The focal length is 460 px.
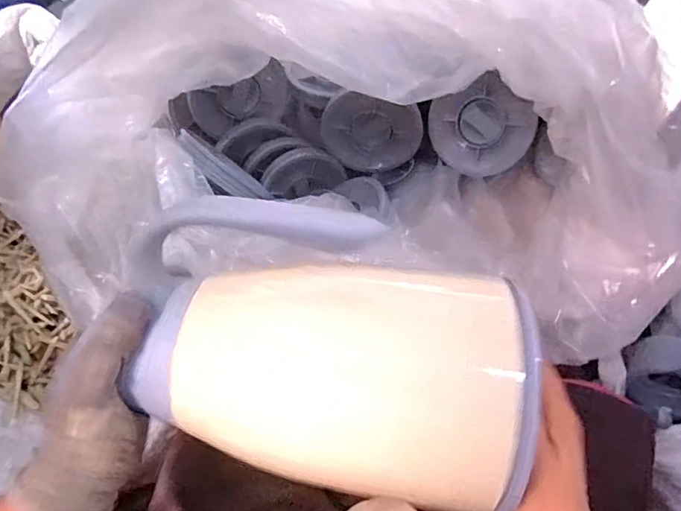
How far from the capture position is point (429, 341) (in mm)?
267

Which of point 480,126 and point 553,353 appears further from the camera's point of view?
point 480,126

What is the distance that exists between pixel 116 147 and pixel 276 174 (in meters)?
0.225

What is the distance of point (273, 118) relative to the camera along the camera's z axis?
66.8 centimetres

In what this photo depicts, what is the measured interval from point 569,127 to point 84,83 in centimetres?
47.3

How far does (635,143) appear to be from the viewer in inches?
16.67

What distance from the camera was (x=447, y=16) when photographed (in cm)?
42.6

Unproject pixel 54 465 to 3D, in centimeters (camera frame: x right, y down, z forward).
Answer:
(-15.7, 11.5, 25.0)

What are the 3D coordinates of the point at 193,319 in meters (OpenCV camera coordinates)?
(-0.083, 0.036, 0.259)

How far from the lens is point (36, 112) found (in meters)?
0.455

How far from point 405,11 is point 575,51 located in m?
0.152

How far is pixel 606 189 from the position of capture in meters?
0.454

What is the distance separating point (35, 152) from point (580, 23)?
53.1 cm

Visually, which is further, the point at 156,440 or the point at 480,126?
the point at 480,126

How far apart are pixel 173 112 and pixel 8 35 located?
29.1cm

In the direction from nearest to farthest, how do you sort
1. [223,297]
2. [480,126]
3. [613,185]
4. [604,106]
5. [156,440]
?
[223,297]
[604,106]
[613,185]
[156,440]
[480,126]

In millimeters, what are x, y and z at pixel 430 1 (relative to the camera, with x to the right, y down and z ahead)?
(81, -230, 420)

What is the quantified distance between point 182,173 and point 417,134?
1.062ft

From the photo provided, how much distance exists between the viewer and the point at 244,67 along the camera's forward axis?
0.516 m

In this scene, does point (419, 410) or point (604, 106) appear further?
point (604, 106)

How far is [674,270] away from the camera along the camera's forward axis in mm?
463

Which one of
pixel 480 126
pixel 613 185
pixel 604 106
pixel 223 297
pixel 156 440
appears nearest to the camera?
pixel 223 297

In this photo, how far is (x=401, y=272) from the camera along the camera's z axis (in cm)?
26.7
